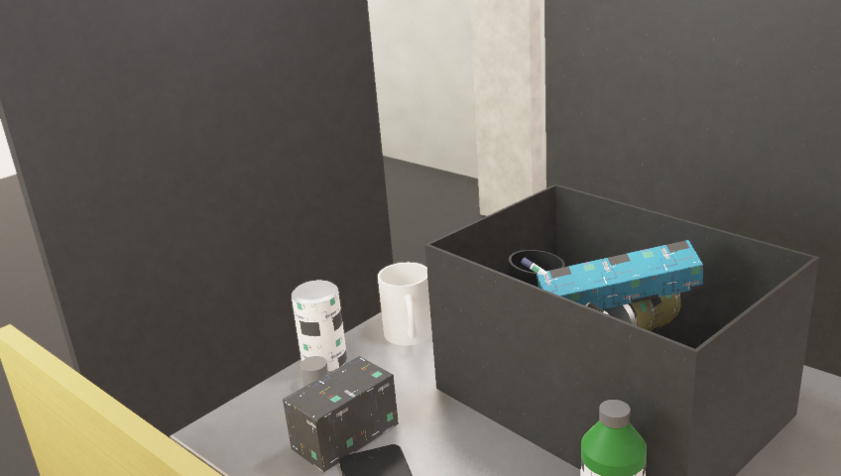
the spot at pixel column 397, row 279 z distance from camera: 4.2ft
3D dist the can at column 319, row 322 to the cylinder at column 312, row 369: 0.2ft
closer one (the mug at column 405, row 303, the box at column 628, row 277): The box
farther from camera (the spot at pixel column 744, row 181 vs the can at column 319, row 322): The spot at pixel column 744, row 181
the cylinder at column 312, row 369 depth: 3.7ft
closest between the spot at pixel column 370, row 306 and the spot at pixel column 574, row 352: The spot at pixel column 574, row 352
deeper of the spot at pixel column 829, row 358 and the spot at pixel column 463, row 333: The spot at pixel column 829, row 358
